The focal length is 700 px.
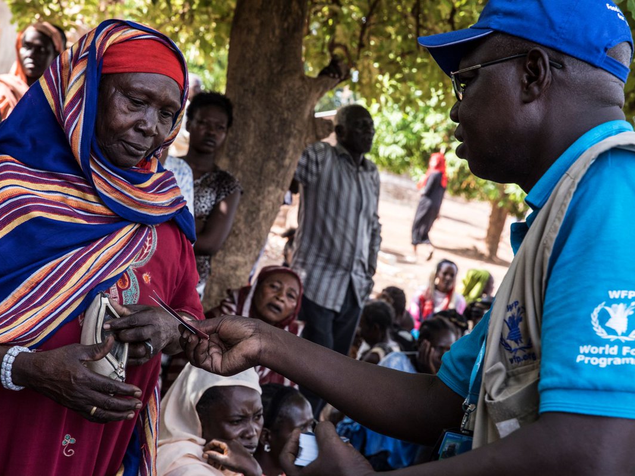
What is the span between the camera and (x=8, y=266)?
6.93ft

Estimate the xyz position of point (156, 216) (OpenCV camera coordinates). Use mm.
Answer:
(-557, -73, 2404)

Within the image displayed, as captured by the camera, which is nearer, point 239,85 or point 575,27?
point 575,27

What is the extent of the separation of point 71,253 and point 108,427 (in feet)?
1.93

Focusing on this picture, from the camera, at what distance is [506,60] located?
1468 millimetres

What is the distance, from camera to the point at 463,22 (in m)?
5.49

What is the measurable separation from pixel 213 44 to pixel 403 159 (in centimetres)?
1005

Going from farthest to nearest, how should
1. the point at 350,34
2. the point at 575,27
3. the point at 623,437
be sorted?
the point at 350,34 > the point at 575,27 > the point at 623,437

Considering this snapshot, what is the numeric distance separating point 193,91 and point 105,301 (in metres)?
8.04

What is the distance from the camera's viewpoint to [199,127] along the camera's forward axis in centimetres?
469

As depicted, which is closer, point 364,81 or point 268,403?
point 268,403

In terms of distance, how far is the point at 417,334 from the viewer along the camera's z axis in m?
7.54

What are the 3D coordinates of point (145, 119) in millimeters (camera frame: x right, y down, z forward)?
(-583, -403, 2363)

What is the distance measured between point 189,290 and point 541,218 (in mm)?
1576

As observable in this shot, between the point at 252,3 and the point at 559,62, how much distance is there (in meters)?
3.90

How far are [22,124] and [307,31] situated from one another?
14.4 feet

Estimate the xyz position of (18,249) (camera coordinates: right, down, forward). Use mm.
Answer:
(-914, 36, 2127)

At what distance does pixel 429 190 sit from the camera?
15.0 metres

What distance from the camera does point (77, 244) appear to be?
2240mm

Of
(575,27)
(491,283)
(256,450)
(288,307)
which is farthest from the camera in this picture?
(491,283)

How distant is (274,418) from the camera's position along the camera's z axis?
12.7ft

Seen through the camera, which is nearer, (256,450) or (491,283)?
(256,450)

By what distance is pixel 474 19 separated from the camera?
525 cm
